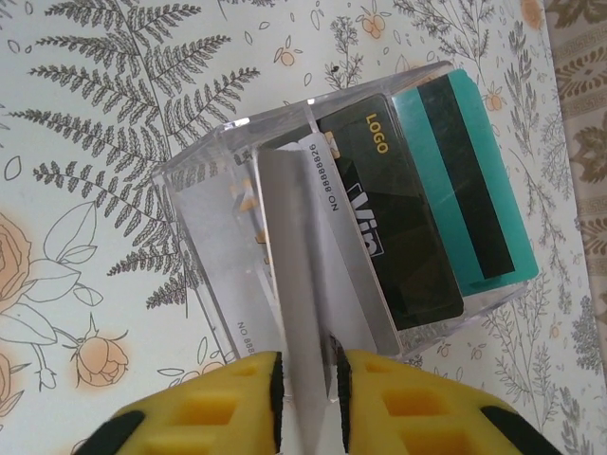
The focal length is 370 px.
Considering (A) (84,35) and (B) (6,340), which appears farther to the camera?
(A) (84,35)

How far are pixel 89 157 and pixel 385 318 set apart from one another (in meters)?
0.128

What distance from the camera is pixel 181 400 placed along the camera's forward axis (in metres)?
0.069

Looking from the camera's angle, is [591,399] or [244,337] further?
[591,399]

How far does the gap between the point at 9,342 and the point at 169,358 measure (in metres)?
0.054

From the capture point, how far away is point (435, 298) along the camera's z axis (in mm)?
142

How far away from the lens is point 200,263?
0.514ft

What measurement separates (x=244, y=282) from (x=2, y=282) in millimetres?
83

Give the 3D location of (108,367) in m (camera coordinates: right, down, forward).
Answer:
(-0.075, 0.053, 0.139)

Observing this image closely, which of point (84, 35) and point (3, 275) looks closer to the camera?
point (3, 275)

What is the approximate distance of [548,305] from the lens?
10.49 inches

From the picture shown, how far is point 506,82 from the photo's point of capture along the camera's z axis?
0.274 meters

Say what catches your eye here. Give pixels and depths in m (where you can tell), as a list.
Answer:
- silver card [303,284]
- teal card [503,190]: 0.147 m
- black card [398,218]: 0.140 m
- clear plastic box [204,227]

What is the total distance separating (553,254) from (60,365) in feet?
1.022

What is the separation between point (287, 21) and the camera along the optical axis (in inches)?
7.57

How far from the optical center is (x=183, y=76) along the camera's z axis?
0.539ft

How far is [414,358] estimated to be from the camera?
0.205 meters

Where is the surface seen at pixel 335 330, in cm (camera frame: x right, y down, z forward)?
(1.0, 3.6, 13.1)
